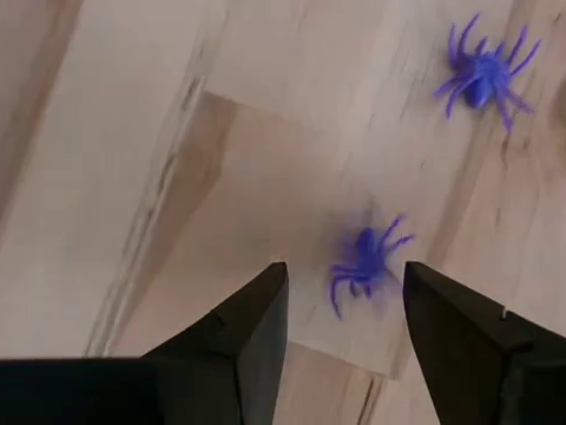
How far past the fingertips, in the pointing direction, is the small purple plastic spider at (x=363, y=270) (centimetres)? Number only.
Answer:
0.6
